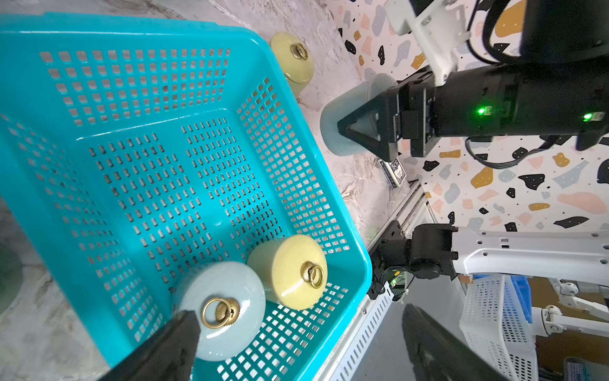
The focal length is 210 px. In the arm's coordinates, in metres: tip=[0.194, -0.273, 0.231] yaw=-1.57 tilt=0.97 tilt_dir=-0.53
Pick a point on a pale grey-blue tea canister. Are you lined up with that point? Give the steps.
Pale grey-blue tea canister: at (227, 310)
Where the gripper would land if it went straight down: (220, 296)
Gap right in the image ≈ 0.007 m
Gap up in the image ≈ -0.010 m
Image right, in the arm's axes = (cos(yaw), sin(yaw)) = (cos(-1.57), sin(-1.57)) = (0.001, -1.000)
Image up, in the arm's axes = (-sin(yaw), cos(yaw)) = (1.000, 0.001)
Move = gap right × image right + gap up × image up = 0.007 × (0.001, -1.000) + (-0.010) × (1.000, 0.001) = (-0.010, -0.007) m
Target = tip + move = (0.194, -0.273) + (-0.010, -0.007) = (0.184, -0.280) m
Length of the move = √((-0.010)² + (-0.007)²) = 0.012 m
Lined up (within 0.02 m)? 0.012 < 0.02, so yes
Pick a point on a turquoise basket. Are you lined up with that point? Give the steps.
Turquoise basket: at (132, 23)
Where the gripper would land if it went straight down: (220, 296)
Gap right in the image ≈ -0.102 m
Gap up in the image ≈ 0.206 m
Image right, in the arm's axes = (cos(yaw), sin(yaw)) = (cos(-1.57), sin(-1.57)) = (0.001, -1.000)
Image up, in the arm's axes = (-sin(yaw), cos(yaw)) = (1.000, 0.001)
Move = gap right × image right + gap up × image up = -0.102 × (0.001, -1.000) + 0.206 × (1.000, 0.001) = (0.206, 0.102) m
Target = tip + move = (0.194, -0.273) + (0.206, 0.102) = (0.400, -0.171) m
Length of the move = √(0.206² + 0.102²) = 0.230 m
Lined up (within 0.02 m)? 0.230 ≥ 0.02, so no
